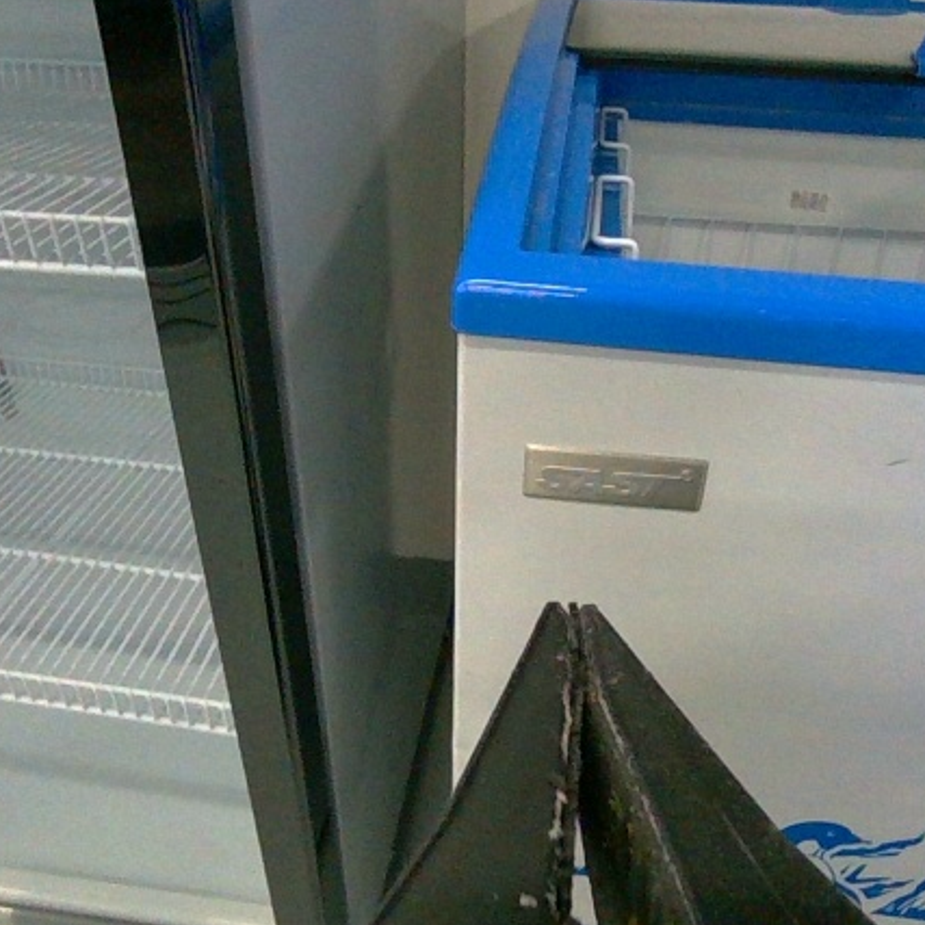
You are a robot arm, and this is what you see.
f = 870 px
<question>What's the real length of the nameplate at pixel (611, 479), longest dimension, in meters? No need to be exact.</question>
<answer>I make the nameplate at pixel (611, 479) about 0.07 metres.</answer>
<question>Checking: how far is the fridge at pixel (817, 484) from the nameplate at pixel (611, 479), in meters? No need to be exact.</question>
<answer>That's roughly 0.08 metres.</answer>
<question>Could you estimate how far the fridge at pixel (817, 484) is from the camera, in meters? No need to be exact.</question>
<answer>I'd say 0.33 metres.</answer>
